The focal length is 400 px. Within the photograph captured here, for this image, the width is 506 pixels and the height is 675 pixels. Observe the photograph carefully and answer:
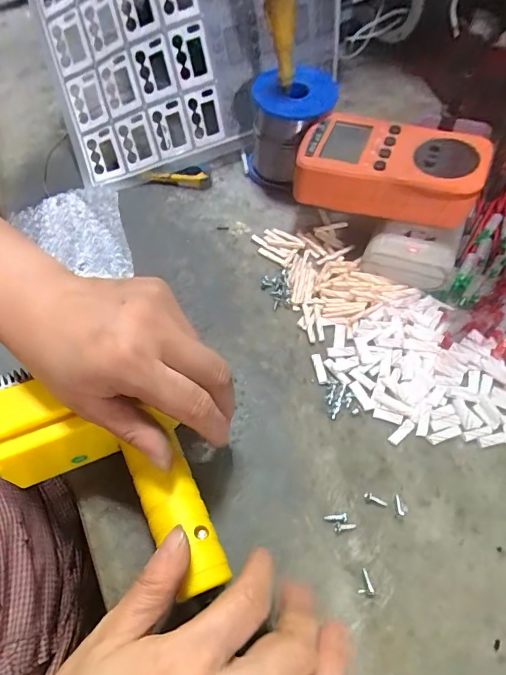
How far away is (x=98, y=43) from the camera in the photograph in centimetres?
37.6

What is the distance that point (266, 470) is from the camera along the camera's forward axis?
0.25m

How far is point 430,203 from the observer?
32.8cm

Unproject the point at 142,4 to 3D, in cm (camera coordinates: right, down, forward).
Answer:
(-9.0, -24.4, 36.1)

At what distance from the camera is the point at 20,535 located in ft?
0.97

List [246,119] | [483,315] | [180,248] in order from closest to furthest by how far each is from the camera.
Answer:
1. [483,315]
2. [180,248]
3. [246,119]

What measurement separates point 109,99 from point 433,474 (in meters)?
0.39

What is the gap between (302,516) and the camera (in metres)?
0.24

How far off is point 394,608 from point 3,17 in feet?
2.36

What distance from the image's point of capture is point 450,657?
0.20 metres

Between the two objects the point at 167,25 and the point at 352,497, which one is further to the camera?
the point at 167,25

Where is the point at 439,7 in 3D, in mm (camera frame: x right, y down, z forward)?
(179, -315, 514)

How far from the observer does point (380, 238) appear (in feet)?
1.12

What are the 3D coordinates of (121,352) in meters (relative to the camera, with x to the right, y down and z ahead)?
(-0.060, 0.009, 0.178)

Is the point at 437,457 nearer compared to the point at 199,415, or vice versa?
the point at 199,415

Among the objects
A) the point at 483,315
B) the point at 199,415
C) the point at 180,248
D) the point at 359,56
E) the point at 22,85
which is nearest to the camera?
the point at 199,415

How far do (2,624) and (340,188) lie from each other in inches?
16.51

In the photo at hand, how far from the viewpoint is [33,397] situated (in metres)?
0.21

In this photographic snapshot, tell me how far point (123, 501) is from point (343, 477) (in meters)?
0.14

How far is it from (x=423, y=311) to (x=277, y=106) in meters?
0.20

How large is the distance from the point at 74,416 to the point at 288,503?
0.451 ft

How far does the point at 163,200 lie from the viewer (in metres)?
0.39

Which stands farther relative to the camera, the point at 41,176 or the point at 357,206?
the point at 41,176
